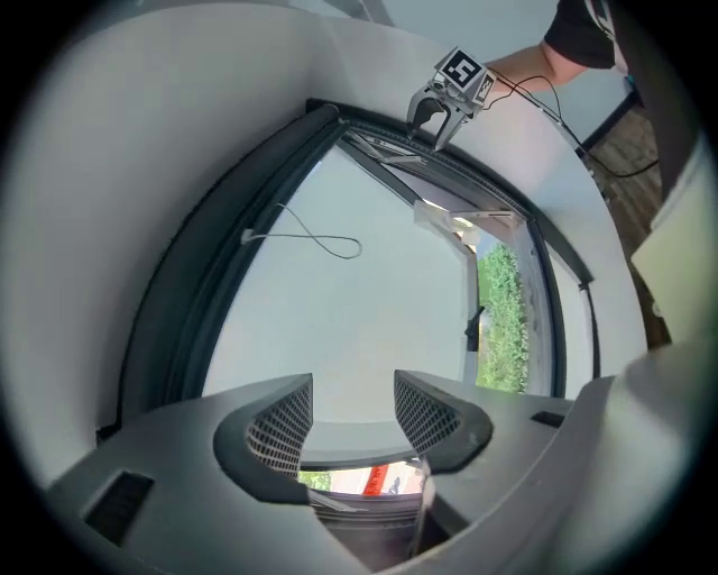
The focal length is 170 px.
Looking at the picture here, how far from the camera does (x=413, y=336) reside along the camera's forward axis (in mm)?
445

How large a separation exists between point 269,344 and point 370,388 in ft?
0.77

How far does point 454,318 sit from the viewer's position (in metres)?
0.57

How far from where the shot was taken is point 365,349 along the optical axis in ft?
1.19

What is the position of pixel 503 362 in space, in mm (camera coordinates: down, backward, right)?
(1634, -2828, 3124)

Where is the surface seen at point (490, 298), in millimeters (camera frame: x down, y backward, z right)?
(277, -3530, 3231)

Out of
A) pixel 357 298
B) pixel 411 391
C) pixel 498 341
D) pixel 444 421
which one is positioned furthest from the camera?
pixel 498 341

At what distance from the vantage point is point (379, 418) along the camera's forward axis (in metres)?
0.34

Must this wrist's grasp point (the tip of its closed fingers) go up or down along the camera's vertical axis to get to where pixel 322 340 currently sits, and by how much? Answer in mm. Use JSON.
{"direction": "down", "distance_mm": 53}

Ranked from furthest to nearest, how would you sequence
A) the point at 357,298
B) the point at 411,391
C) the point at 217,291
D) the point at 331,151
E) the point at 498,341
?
the point at 498,341 > the point at 331,151 > the point at 357,298 > the point at 217,291 > the point at 411,391

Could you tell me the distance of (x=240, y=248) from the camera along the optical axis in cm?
19.2

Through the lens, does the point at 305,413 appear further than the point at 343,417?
No

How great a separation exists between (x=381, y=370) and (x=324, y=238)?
33.5 cm

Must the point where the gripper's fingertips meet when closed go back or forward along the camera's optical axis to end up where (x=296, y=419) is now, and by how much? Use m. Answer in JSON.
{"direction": "back", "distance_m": 0.026}

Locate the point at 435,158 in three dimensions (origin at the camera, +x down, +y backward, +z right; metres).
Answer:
(-0.387, -0.413, 0.232)

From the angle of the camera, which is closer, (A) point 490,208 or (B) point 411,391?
(B) point 411,391

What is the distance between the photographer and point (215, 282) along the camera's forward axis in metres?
0.17

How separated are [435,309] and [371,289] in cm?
25.5

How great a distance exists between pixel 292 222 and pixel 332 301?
0.20m

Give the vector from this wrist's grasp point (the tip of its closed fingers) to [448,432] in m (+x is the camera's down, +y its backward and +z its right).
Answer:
(0.013, 0.053, 0.032)

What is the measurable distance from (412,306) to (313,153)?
448mm

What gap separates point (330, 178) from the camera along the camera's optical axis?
43.0 cm

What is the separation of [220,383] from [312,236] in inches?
13.22

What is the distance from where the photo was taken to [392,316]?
424 millimetres

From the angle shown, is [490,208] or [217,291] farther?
[490,208]

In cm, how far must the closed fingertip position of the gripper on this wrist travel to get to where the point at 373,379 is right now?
29.1

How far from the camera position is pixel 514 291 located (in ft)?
10.56
